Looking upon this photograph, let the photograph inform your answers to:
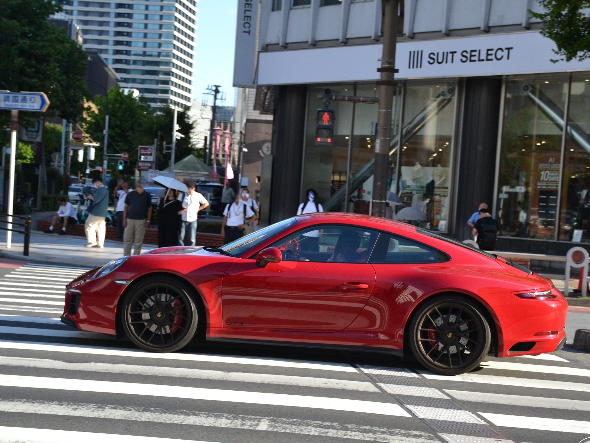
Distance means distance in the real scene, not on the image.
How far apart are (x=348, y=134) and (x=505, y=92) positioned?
5.95 m

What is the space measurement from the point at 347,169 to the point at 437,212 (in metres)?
3.98

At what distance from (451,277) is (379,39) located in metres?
18.0

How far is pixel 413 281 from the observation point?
6.75 metres

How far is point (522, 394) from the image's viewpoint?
6.34 metres

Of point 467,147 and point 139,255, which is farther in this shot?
point 467,147

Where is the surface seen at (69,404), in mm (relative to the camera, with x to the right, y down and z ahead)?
(-1619, 1312, 5284)

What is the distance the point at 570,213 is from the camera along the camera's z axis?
20.8 meters

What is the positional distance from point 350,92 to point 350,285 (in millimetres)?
19252

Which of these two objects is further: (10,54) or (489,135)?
(10,54)

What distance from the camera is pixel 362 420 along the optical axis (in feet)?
17.2

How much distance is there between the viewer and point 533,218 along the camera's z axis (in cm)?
2150

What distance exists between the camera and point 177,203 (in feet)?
50.9

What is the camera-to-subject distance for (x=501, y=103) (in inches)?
869

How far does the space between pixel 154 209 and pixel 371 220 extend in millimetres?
24778

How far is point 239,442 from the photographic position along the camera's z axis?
4.62 meters

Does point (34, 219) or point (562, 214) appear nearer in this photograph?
point (562, 214)

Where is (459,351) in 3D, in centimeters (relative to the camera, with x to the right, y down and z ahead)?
(155, 122, 681)

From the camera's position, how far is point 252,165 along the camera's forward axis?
163ft

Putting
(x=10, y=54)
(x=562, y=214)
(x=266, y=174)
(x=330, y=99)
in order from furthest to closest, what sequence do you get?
(x=10, y=54) → (x=266, y=174) → (x=562, y=214) → (x=330, y=99)

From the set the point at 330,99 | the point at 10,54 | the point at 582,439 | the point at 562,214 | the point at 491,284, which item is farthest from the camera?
the point at 10,54

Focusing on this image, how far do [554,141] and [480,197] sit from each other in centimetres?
268

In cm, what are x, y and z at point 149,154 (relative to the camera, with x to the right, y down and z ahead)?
(-813, -373, 4133)
